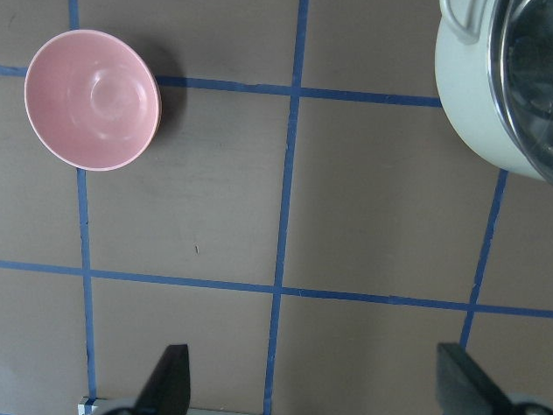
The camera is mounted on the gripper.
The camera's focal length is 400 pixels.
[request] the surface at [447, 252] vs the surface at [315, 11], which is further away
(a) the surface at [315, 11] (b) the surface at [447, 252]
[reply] (b) the surface at [447, 252]
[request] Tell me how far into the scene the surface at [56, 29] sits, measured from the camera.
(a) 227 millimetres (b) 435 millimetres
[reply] (b) 435 millimetres
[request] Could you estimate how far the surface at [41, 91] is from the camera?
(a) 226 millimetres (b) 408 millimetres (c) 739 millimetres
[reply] (b) 408 millimetres
